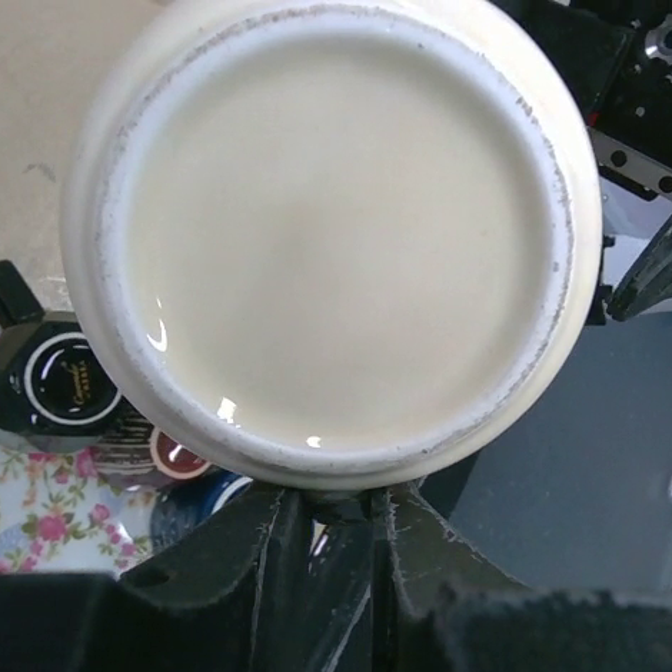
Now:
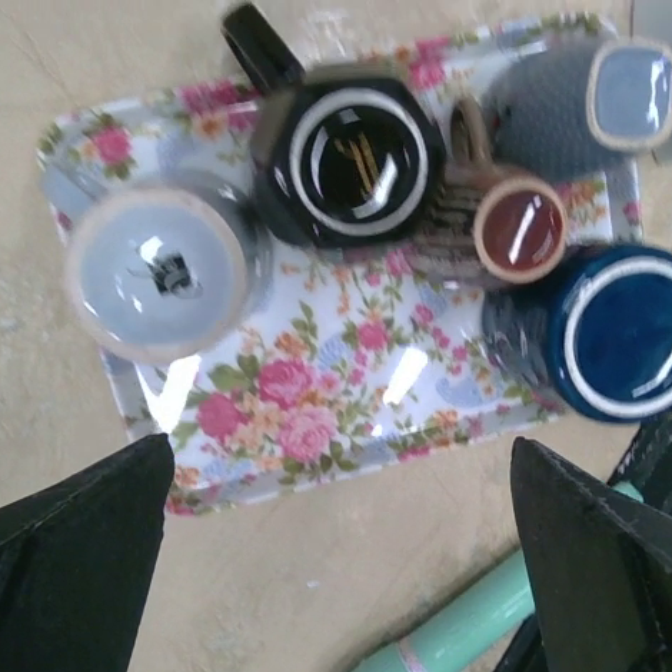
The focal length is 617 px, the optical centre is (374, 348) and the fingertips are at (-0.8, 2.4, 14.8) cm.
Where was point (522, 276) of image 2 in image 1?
[186, 474]
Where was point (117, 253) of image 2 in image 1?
out of view
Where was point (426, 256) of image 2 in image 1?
[111, 460]
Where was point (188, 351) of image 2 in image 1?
out of view
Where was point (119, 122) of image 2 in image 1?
out of view
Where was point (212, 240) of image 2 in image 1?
out of view
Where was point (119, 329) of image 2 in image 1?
out of view
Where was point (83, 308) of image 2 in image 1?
out of view
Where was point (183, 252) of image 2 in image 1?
out of view
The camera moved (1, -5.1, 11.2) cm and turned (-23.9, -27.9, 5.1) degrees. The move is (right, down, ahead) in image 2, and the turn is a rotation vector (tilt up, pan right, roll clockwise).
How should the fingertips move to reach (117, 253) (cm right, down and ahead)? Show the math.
Match in image 1: out of view, so can't triangulate
Estimated depth: about 22.5 cm
Right of the camera = (x - centre x) * depth / focal length = (117 - 374) * 22.5 / 617 = -9.4 cm
Down from the camera = (y - centre y) * depth / focal length = (253 - 348) * 22.5 / 617 = -3.5 cm
Offset = (right, down, depth) - fingertips = (-9.4, -3.5, 22.5) - (-0.8, 2.4, 14.8) = (-8.6, -5.9, 7.7) cm
Is that point where the fingertips would close? no
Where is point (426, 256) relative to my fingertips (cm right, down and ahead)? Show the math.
Match in image 1: (111, 460)
Lens distortion: small
Corrected for the turn = (111, 460) rotated by (23.9, 27.9, -5.1) degrees = (428, 204)
Shift in y = 204 - 256 = -52 px
Pixels from centre = 204 - 348 = -144 px
Depth = (focal length * move down - pixels from centre * move ahead) / shift = (617 * (-5.1) - (-144) * 11.2) / (-52) = (-3146.7 - (-1612.8)) / (-52) = -1533.9 / (-52) = 29.5 cm
Right of the camera = (x - centre x) * depth / focal length = (426 - 374) * 29.5 / 617 = 2.5 cm
Down from the camera = (y - centre y) * depth / focal length = (256 - 348) * 29.5 / 617 = -4.4 cm
Offset = (right, down, depth) - fingertips = (2.5, -4.4, 29.5) - (-0.8, 2.4, 14.8) = (3.3, -6.8, 14.7) cm
Is that point where the fingertips would close? no
